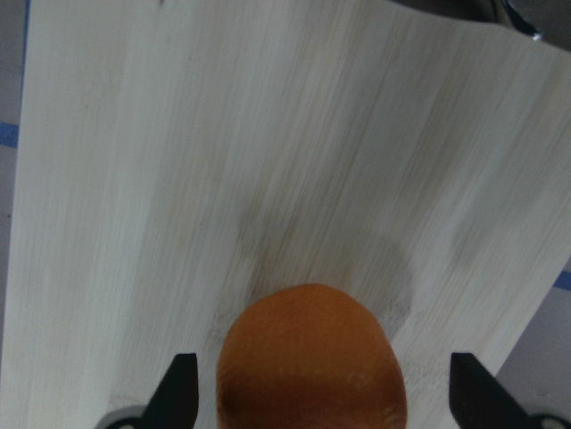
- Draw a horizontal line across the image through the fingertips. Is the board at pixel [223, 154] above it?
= yes
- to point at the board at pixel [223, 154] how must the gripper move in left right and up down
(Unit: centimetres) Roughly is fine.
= left by 4 / up by 8
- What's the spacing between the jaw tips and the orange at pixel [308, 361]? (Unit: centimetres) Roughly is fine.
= 3
